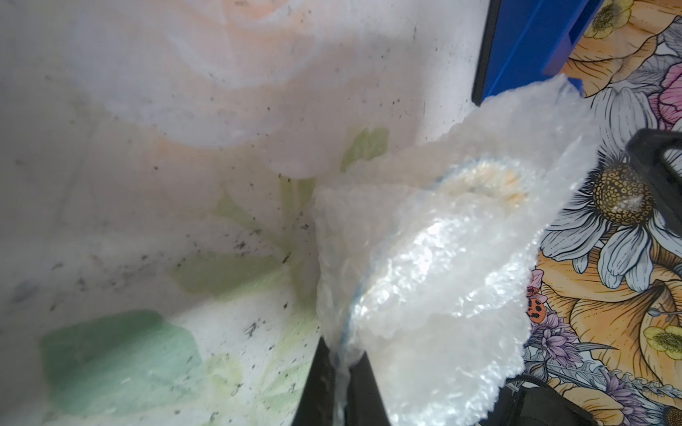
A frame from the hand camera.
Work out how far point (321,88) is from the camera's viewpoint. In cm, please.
10.3 cm
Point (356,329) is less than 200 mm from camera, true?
Yes
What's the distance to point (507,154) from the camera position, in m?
0.103 m
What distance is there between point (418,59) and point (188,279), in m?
0.146 m
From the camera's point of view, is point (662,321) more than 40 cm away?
Yes
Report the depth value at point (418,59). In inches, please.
5.7 in
